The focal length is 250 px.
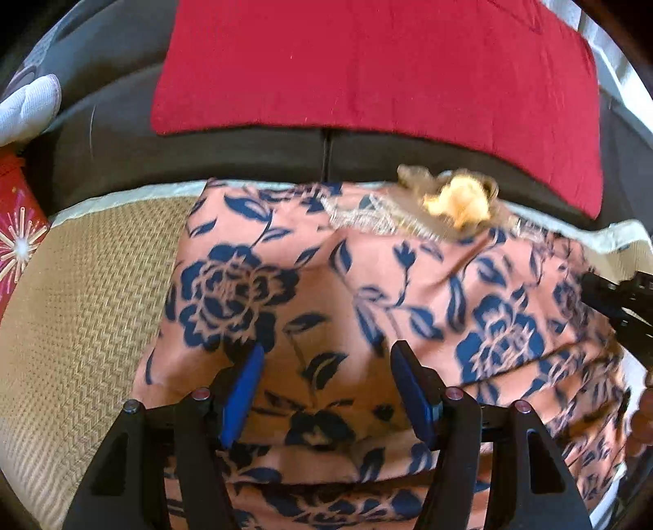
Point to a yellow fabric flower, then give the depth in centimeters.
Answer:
(461, 200), 23.0 centimeters

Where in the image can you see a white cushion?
(29,106)

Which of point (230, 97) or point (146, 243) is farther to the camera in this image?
point (230, 97)

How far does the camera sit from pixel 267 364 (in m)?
0.14

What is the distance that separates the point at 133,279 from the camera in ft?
0.54

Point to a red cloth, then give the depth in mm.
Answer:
(388, 73), 219 mm

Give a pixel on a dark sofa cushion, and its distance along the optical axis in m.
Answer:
(203, 159), 0.264 m

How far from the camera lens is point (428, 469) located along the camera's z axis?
0.11 metres

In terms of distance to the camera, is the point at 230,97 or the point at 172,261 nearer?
the point at 172,261

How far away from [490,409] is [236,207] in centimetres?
20.8

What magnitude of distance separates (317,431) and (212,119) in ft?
1.06

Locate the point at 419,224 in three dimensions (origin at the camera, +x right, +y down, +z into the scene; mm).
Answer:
(88, -50, 219)

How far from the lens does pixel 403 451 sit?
0.12 meters

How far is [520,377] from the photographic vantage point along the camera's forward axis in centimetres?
11.8

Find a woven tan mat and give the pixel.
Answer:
(82,309)

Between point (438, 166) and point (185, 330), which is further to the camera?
point (438, 166)

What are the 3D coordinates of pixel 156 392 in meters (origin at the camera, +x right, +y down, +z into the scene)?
(-0.098, 0.067, 0.110)

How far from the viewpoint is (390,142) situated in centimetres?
26.9

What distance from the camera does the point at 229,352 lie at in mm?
137

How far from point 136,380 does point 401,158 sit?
1.133ft

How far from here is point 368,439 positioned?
0.12 metres

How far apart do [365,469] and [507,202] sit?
37.7cm
